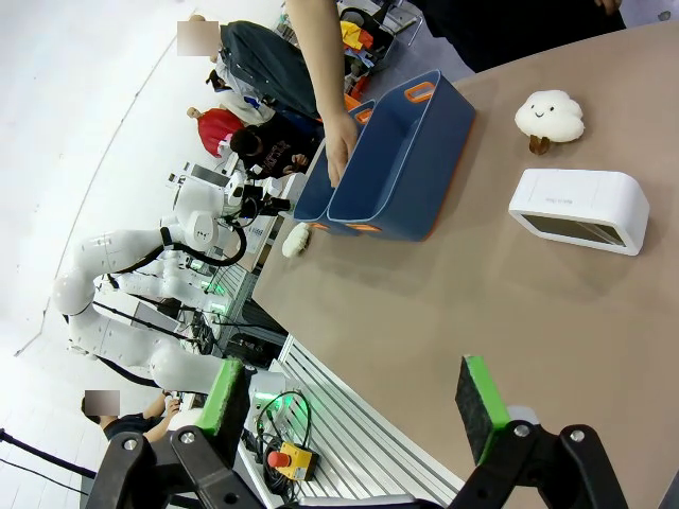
Q1. What's the camera depth reading for the spot at (651, 98) (inches)?
A1. Approx. 11.5 inches

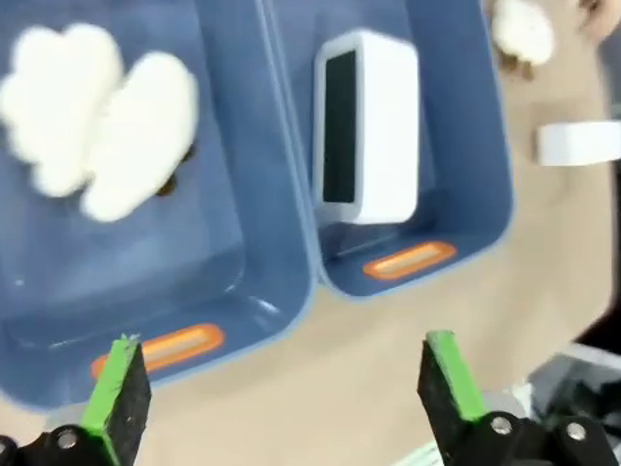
Q2. What's the camera depth reading for the spot at (211, 197) (inches)?
A2. Approx. 14.0 inches

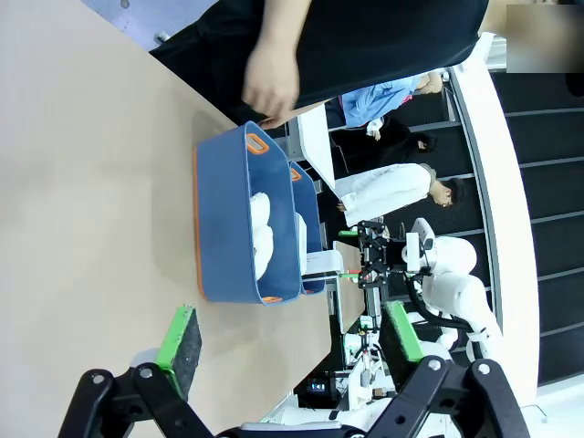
Q3. What's the camera depth reading for the spot at (443, 88) (inches)?
A3. Approx. 163.7 inches

